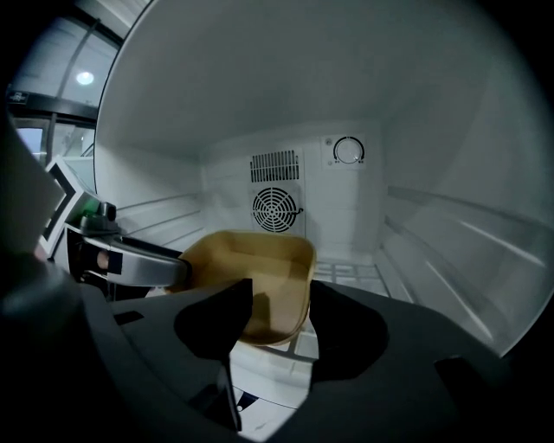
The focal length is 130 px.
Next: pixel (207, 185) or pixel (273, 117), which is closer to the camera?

Pixel (273, 117) is closest.

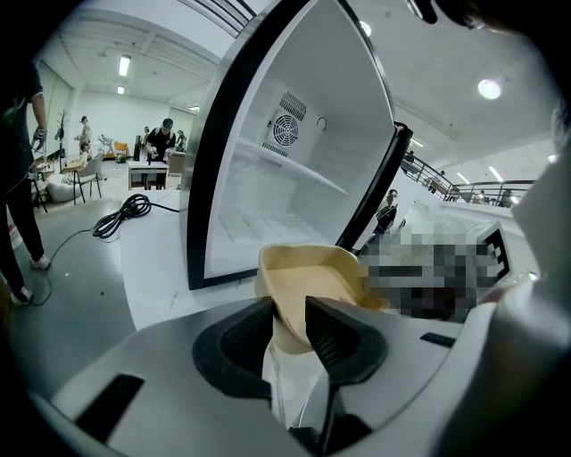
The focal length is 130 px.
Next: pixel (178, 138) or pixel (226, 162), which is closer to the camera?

Pixel (226, 162) is closest.

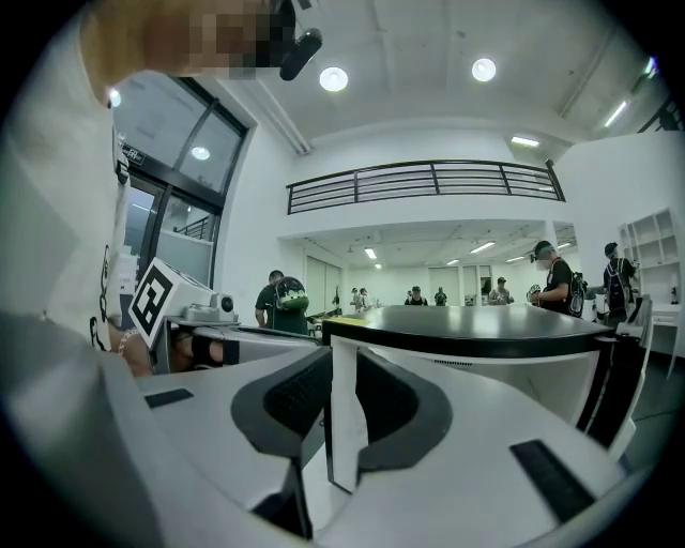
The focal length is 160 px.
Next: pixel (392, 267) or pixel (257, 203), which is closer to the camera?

Pixel (257, 203) is closest.

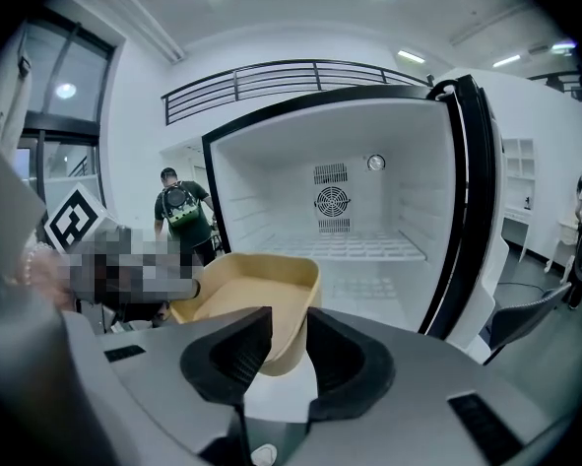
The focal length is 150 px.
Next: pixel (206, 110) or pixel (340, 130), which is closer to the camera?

Pixel (340, 130) is closest.

